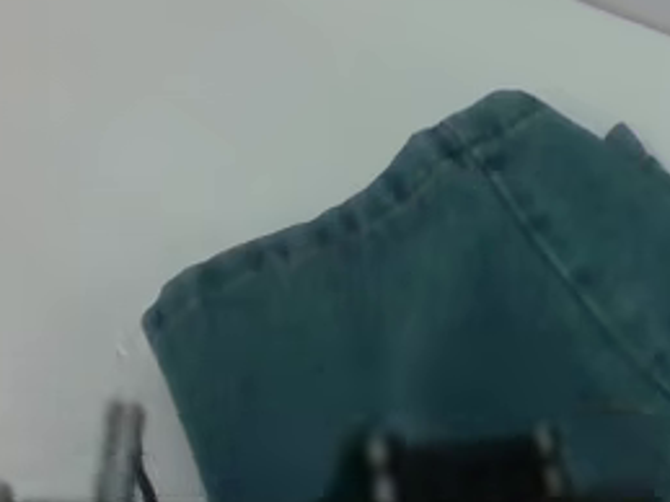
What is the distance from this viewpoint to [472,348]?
1.682 feet

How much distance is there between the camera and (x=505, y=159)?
56.3 centimetres

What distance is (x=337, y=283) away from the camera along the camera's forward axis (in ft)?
1.81

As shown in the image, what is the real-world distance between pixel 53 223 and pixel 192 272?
8.9 cm

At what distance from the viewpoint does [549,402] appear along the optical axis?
48.5 cm

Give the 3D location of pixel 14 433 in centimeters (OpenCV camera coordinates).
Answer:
(-11.1, 6.4, 56.2)

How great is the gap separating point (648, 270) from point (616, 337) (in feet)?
0.09

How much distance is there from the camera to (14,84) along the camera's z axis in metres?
0.73

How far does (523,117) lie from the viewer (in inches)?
22.73

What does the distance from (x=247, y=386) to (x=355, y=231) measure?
72 mm

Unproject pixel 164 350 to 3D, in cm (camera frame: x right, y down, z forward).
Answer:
(-6.0, 3.5, 56.0)

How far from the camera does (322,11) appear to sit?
2.244ft

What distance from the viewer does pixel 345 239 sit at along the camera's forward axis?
0.56 m

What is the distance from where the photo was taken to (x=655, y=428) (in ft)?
1.51

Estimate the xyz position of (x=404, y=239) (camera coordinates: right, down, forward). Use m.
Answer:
(0.024, -0.004, 0.553)

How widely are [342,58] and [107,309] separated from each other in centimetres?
14.7

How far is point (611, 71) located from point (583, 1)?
48mm

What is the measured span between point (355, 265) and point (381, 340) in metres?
0.04
